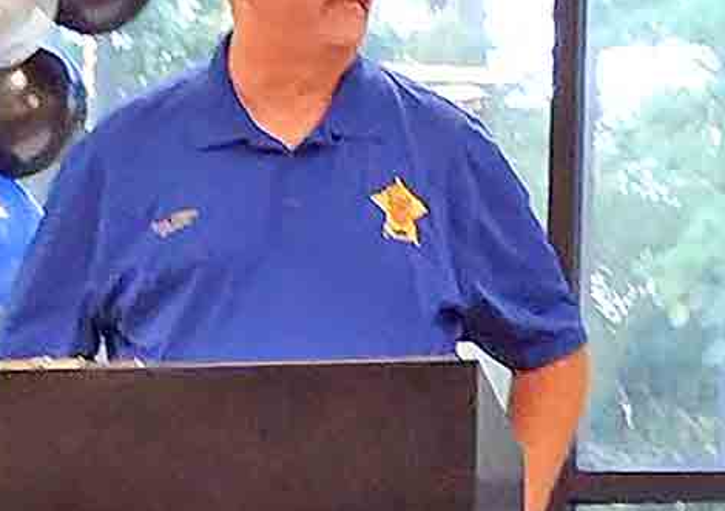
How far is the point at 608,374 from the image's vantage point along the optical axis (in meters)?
7.16

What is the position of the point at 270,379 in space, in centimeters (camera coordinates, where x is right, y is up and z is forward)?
(-4, -5, 183)

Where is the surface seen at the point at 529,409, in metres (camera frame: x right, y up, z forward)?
(0.14, -0.13, 3.50)

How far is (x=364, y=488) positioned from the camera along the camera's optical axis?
1.81m

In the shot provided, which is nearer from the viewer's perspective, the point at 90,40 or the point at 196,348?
the point at 196,348

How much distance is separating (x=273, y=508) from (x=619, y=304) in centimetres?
541

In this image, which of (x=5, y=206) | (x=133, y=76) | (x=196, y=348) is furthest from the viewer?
(x=133, y=76)

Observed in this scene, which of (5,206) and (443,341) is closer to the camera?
(443,341)

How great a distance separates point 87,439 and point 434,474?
0.16 metres

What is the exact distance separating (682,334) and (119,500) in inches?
209

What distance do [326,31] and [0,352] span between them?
44cm

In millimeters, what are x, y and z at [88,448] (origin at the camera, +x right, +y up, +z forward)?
(-119, -84, 1861)

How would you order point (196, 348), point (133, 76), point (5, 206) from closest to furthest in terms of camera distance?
1. point (196, 348)
2. point (5, 206)
3. point (133, 76)

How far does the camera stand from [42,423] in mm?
1880

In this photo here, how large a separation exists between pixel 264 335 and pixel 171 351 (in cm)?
10

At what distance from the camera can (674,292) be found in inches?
282

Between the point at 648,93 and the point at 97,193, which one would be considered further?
the point at 648,93

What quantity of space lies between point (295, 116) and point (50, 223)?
0.26 m

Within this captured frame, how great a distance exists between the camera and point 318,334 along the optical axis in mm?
3126

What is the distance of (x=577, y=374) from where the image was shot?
3510 millimetres

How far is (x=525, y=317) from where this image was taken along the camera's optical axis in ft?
11.2

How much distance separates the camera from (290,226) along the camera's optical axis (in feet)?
10.4

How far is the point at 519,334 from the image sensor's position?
11.2 ft
